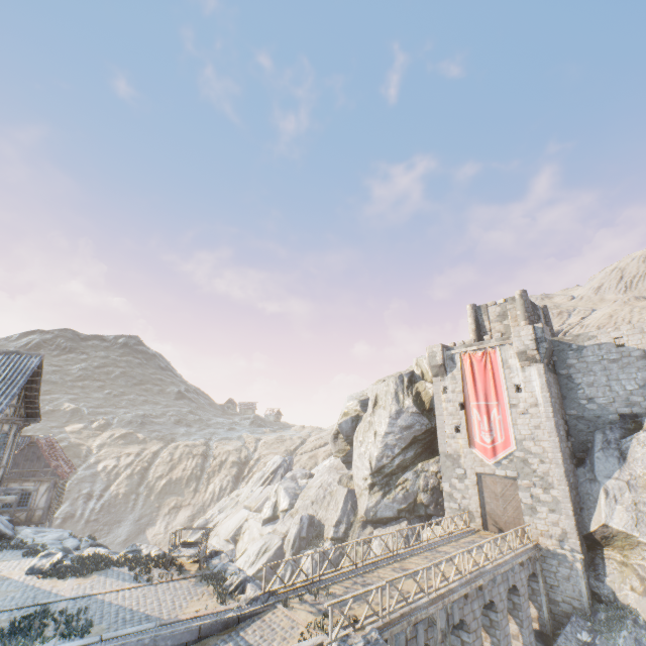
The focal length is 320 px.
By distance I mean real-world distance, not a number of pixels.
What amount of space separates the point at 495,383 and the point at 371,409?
14972 millimetres

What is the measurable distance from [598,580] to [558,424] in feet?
29.3

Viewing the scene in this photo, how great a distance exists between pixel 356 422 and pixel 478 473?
669 inches

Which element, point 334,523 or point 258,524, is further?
point 258,524

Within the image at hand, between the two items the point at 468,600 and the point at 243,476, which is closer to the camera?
the point at 468,600

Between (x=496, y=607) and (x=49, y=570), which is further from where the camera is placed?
(x=496, y=607)

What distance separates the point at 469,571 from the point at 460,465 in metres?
11.2

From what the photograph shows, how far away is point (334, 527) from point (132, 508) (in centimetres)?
3357

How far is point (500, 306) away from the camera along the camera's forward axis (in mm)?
32094

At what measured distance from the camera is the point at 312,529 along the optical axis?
3409cm

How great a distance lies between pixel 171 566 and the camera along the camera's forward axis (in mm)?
16594

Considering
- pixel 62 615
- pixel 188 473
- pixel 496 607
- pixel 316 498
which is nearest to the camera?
pixel 62 615

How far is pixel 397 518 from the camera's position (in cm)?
3058

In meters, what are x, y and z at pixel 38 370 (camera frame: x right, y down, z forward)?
(-13.71, 2.31, 15.59)

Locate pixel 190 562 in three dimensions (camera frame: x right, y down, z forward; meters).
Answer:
(-7.14, 12.90, 17.38)

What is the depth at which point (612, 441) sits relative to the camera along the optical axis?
21.6m

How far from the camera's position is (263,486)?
46.6 meters

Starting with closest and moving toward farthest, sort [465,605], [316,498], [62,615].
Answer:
[62,615] < [465,605] < [316,498]

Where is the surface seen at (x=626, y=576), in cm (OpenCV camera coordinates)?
(1683, 1409, 1792)

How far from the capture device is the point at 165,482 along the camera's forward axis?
5378 centimetres

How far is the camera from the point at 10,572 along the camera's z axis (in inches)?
619

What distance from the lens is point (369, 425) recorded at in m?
35.8

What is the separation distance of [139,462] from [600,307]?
99.4 meters
